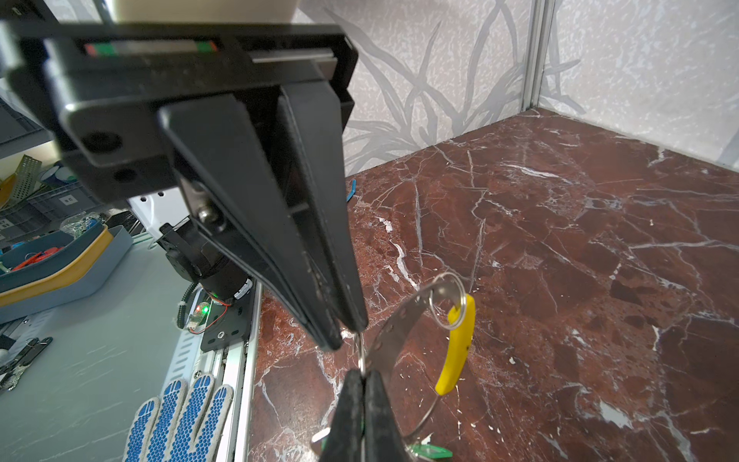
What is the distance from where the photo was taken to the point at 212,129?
0.070m

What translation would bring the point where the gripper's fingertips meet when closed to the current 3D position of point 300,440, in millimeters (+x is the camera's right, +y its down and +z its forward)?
(-59, 148, 171)

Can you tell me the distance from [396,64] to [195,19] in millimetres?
622

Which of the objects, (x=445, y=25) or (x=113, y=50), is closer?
(x=113, y=50)

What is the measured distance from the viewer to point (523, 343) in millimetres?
277

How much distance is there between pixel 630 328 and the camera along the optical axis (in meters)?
0.261

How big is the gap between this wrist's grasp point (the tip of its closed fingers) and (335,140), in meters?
0.081

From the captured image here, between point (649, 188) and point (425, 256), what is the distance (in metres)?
0.338

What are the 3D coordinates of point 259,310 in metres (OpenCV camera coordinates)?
(-0.156, 0.114, 0.406)

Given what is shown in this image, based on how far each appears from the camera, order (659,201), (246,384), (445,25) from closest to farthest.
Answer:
(246,384)
(659,201)
(445,25)

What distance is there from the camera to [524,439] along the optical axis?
0.732 feet

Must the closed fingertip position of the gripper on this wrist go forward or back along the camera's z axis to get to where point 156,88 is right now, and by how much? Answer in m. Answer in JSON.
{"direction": "back", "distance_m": 0.029}

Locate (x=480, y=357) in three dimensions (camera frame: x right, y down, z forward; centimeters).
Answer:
(12.9, 12.5, 27.7)

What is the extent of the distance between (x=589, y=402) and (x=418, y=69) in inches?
25.17

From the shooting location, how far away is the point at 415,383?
0.276 m

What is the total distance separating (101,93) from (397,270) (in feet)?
1.185

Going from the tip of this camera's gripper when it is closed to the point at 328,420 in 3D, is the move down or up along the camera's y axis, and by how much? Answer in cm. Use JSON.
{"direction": "down", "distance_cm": 13.3}

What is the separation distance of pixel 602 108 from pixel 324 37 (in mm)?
706

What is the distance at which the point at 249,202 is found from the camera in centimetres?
7.3

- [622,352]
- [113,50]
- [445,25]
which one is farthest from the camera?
[445,25]

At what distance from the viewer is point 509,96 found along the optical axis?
699 millimetres

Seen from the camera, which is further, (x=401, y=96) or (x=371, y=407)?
(x=401, y=96)

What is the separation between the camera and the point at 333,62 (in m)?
0.104

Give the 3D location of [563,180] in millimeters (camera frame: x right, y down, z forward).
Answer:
(344, -82, 438)

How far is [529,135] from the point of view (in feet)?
1.854

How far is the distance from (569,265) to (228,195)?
0.396m

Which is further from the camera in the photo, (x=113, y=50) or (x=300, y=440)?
(x=300, y=440)
